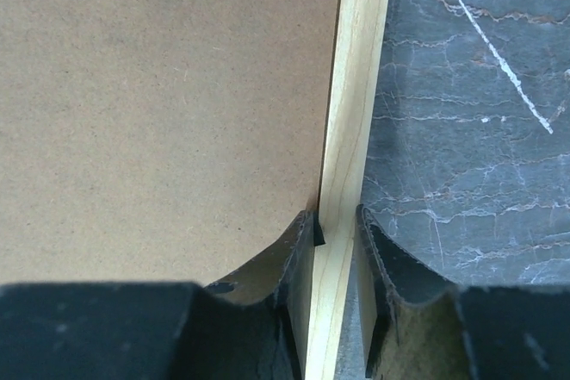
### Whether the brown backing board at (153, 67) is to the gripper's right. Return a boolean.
False

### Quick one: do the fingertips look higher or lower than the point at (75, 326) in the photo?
Higher.

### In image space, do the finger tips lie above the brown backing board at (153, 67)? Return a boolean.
False.

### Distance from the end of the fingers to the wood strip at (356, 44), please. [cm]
6.6 cm.

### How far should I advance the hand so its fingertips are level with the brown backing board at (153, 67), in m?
0.033 m.

